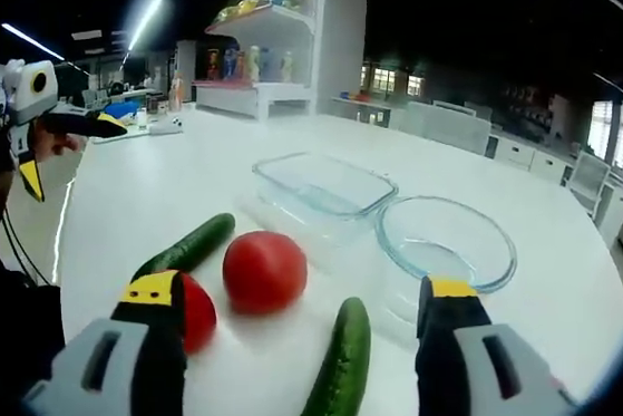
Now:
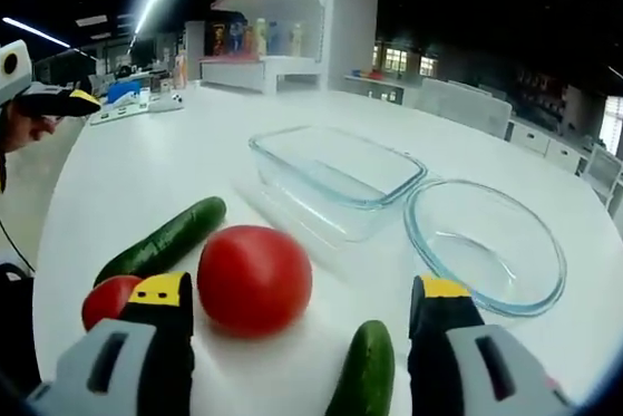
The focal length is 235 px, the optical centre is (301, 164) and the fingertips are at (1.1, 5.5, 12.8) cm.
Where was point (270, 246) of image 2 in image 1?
[277, 245]
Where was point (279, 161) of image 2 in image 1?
[275, 183]
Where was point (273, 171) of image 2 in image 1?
[270, 191]
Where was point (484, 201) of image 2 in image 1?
[447, 212]
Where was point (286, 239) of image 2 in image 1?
[288, 241]
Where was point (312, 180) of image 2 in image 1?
[302, 198]
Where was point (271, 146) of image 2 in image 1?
[268, 171]
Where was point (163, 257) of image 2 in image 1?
[189, 259]
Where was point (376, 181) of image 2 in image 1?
[354, 198]
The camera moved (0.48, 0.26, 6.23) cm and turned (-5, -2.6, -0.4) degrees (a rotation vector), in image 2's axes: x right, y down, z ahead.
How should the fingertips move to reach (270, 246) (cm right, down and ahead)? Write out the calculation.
Match in image 1: (277, 245)
Lens distortion: too large to triangulate
Depth by eye ≈ 12.3 cm
Right of the camera ≈ -1.7 cm
Down from the camera ≈ 4.5 cm
From the fingertips = (right, down, depth) - fingertips = (-1.7, 4.5, 12.3) - (1.1, 5.5, 12.8) = (-2.8, -1.0, -0.5) cm
If I closed now, would that point be between the fingertips? maybe
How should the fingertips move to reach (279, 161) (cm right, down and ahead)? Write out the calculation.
Match in image 1: (275, 183)
Lens distortion: small
Corrected for the turn = (275, 183) rotated by (5, 2.6, 0.4) degrees = (286, 162)
Shift in x = 286 - 279 = 7 px, too small to triangulate
Depth by eye ≈ 23.0 cm
Right of the camera = (x - centre x) * depth / focal length = (279 - 301) * 23.0 / 235 = -2.2 cm
Down from the camera = (y - centre y) * depth / focal length = (161 - 164) * 23.0 / 235 = -0.3 cm
From the fingertips = (right, down, depth) - fingertips = (-2.2, -0.3, 23.0) - (1.1, 5.5, 12.8) = (-3.3, -5.8, 10.2) cm
If I closed now, would that point be between the fingertips? no
